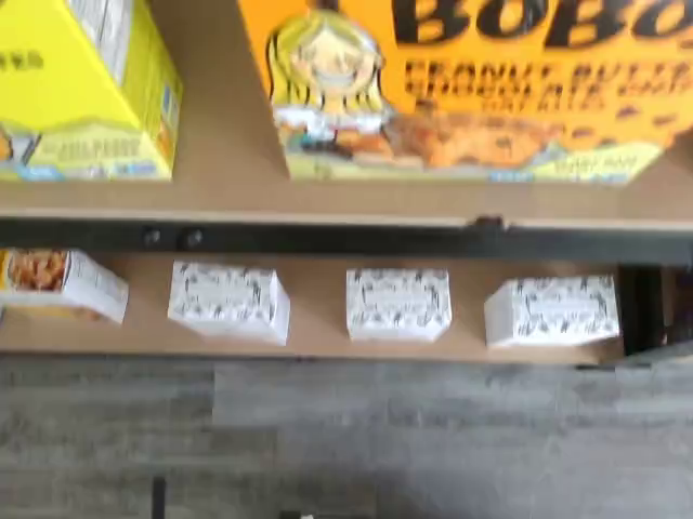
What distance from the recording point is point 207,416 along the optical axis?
3.205ft

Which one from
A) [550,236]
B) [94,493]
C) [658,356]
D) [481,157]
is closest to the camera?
[481,157]

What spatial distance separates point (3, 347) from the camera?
0.938 meters

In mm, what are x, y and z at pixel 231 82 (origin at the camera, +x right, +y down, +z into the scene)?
(-59, -90, 312)

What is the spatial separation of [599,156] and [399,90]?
3.83 inches

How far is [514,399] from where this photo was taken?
0.970 metres

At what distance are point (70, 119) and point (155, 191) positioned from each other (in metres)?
0.060

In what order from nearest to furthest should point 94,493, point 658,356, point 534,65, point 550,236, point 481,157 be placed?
point 534,65
point 481,157
point 550,236
point 658,356
point 94,493

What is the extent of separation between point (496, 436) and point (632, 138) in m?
0.780

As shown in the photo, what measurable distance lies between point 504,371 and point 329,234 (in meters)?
0.720

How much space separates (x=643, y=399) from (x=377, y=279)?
1.579 ft

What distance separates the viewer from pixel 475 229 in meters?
0.308

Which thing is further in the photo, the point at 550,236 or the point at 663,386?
the point at 663,386

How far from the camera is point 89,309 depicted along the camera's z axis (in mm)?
842

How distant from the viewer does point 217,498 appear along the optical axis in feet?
3.130

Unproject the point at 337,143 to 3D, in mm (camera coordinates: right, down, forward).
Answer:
(-7, -51, 258)

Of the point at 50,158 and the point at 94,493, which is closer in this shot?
the point at 50,158

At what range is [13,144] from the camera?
0.262 metres

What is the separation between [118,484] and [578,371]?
69.8cm

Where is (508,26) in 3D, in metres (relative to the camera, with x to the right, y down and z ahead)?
(0.041, -0.066, 0.177)

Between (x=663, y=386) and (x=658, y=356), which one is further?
(x=663, y=386)

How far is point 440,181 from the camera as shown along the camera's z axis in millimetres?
294

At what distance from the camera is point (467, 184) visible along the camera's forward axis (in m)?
0.296
